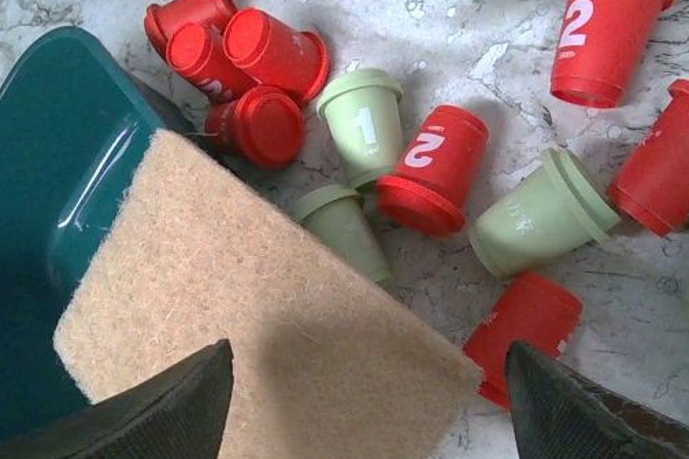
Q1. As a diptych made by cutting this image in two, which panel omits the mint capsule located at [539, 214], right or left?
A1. left

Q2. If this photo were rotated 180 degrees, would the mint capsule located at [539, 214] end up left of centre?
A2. yes

